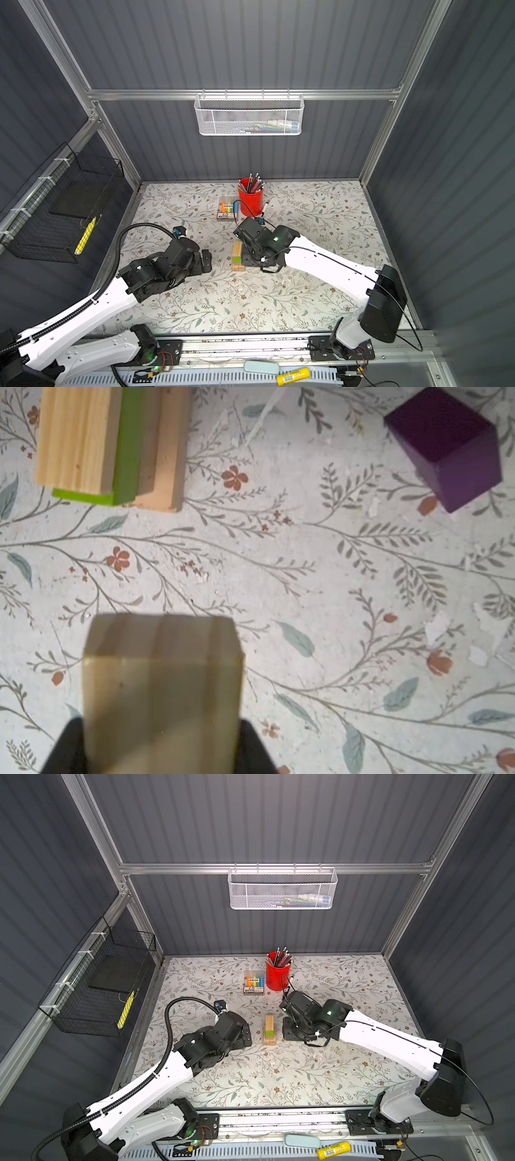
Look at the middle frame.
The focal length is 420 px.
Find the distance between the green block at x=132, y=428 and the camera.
approximately 170 millimetres
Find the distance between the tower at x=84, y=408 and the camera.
approximately 142 millimetres
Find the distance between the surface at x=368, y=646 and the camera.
approximately 265 millimetres
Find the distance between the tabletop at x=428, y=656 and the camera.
approximately 265 millimetres
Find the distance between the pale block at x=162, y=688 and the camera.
approximately 71 millimetres
